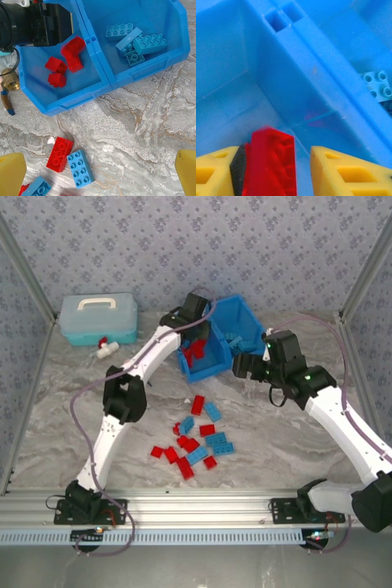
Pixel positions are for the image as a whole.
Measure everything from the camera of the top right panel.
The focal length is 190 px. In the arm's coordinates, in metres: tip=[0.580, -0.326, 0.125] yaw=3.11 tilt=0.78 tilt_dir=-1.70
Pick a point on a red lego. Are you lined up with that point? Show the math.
Red lego: pixel (271, 162)
Where the gripper would land if lowered straight down: (270, 155)
Gap right in the image ≈ 0.001 m
Gap up in the image ≈ -0.005 m
Image right, in the arm's axes = (cos(yaw), sin(yaw)) = (cos(3.11), sin(3.11)) = (-1.000, 0.032)
Image up, in the arm's axes = (-sin(yaw), cos(yaw)) = (-0.032, -1.000)
Move = gap right × image right + gap up × image up = 0.001 × (-1.000, 0.032) + (-0.005) × (-0.032, -1.000) = (-0.001, 0.005) m
New position = tip + move = (0.580, -0.326) + (-0.001, 0.005) = (0.579, -0.321) m
Distance to move = √((-0.001)² + 0.005²) = 0.005 m
Lined up (within 0.02 m)? 0.005 < 0.02, so yes
